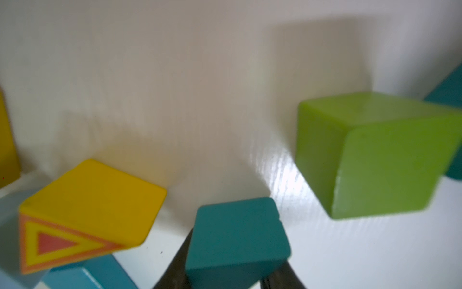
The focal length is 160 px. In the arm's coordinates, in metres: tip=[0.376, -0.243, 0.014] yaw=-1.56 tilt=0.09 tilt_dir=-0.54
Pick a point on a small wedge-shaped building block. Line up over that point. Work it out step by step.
Small wedge-shaped building block: pixel (237, 232)
Spot straight below the gripper: (230, 233)
Error right in the picture: about 0.002 m
Error up in the picture: about 0.023 m
Picture right, in the arm's axes = (cos(yaw), sin(yaw)) = (cos(-1.56), sin(-1.56)) = (0.011, -1.000)
Picture up, in the arm's axes = (-sin(yaw), cos(yaw)) = (1.000, 0.011)
Move = error right * picture right + error up * picture up = 0.002 * (0.011, -1.000) + 0.023 * (1.000, 0.011) = (0.023, -0.002) m
Target = tip + move = (0.376, -0.243) + (0.023, -0.002) = (0.399, -0.245) m
Distance to move = sqrt(0.023^2 + (-0.002)^2) = 0.023 m
Lined up before moving (within 0.02 m)? 0.023 >= 0.02, so no
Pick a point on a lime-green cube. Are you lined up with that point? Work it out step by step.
Lime-green cube: pixel (375, 155)
Spot straight below the gripper: (230, 233)
Error right in the picture: about 0.037 m
Error up in the picture: about 0.064 m
Picture right, in the arm's axes = (cos(yaw), sin(yaw)) = (cos(-1.56), sin(-1.56)) = (0.011, -1.000)
Picture up, in the arm's axes = (-sin(yaw), cos(yaw)) = (1.000, 0.011)
Move = error right * picture right + error up * picture up = 0.037 * (0.011, -1.000) + 0.064 * (1.000, 0.011) = (0.064, -0.036) m
Target = tip + move = (0.376, -0.243) + (0.064, -0.036) = (0.440, -0.279) m
Distance to move = sqrt(0.064^2 + (-0.036)^2) = 0.073 m
Lined up (within 0.02 m)? 0.073 >= 0.02, so no
